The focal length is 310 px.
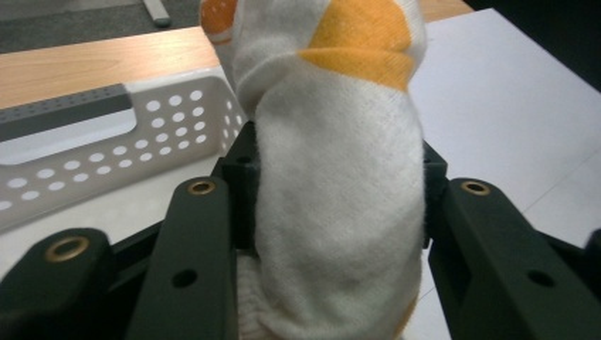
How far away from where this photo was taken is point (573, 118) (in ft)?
1.466

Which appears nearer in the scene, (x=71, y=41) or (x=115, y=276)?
(x=115, y=276)

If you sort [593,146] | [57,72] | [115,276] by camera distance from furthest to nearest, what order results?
[593,146] > [57,72] > [115,276]

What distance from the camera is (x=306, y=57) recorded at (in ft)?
0.236

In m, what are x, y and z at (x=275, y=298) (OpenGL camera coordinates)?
(-0.006, -0.033, -0.078)

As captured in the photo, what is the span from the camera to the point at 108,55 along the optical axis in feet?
1.094

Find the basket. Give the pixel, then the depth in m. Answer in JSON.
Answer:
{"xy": [107, 142], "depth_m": 0.204}

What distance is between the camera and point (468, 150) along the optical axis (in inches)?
13.99

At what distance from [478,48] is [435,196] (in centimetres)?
51.3

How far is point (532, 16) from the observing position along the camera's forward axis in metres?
0.584

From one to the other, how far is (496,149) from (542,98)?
0.173 m

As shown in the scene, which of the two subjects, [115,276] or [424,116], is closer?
[115,276]

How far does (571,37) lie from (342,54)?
2.334 feet

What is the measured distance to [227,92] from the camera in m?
0.212

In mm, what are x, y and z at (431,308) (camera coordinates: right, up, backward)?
(105, -111, -245)

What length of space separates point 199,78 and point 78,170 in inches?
4.04

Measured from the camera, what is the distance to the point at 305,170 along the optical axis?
0.074m

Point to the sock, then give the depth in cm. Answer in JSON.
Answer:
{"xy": [340, 176], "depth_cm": 7.1}

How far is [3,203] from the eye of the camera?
0.191 meters
